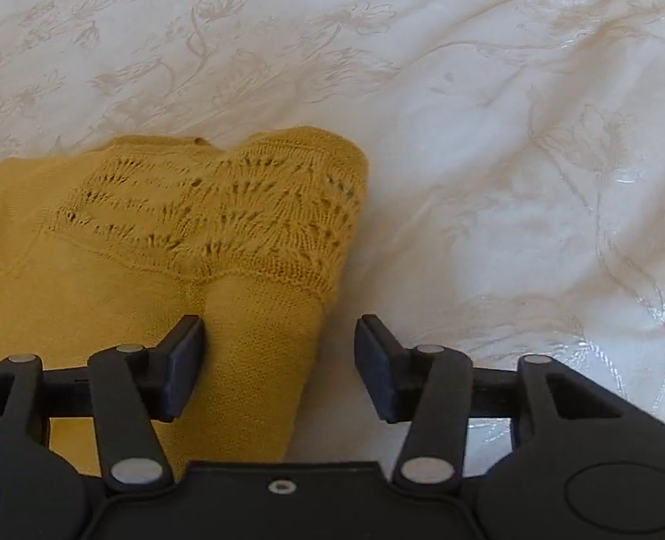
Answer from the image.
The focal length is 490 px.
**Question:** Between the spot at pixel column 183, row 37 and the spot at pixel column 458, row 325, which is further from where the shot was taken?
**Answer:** the spot at pixel column 183, row 37

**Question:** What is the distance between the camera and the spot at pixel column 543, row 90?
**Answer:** around 21.3 cm

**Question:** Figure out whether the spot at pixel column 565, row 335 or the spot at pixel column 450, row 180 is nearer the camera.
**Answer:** the spot at pixel column 565, row 335

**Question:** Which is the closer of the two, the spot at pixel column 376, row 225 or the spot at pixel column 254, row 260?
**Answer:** the spot at pixel column 254, row 260

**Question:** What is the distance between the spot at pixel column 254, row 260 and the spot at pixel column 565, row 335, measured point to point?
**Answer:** around 10.2 cm

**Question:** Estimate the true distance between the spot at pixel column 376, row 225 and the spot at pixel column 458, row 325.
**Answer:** around 5.3 cm

